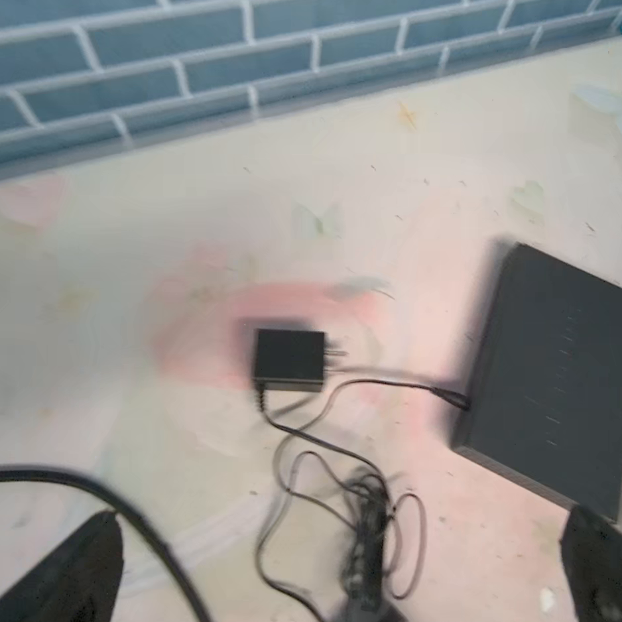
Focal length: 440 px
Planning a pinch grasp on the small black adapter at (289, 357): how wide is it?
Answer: The small black adapter at (289, 357) is roughly 4.7 centimeters across.
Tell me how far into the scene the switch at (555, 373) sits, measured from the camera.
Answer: Measured from the camera, the switch at (555, 373) is 31.1 centimeters away.
